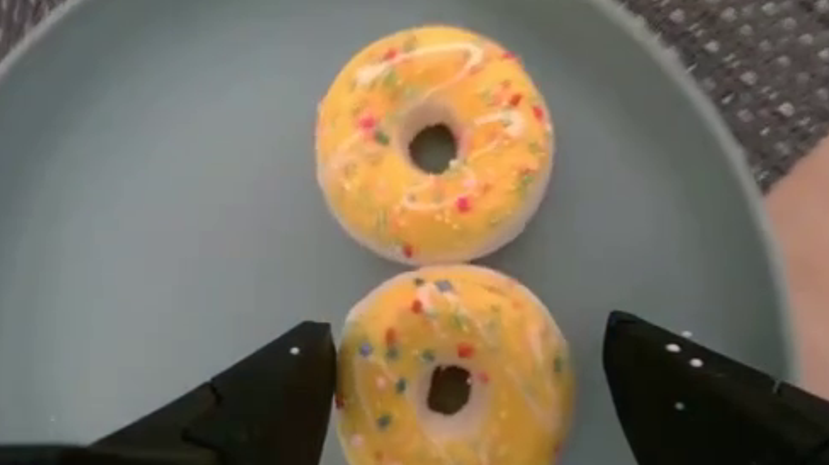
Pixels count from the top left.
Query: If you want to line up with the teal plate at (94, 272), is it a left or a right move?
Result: left
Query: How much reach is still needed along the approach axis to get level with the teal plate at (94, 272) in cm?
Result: 2.1
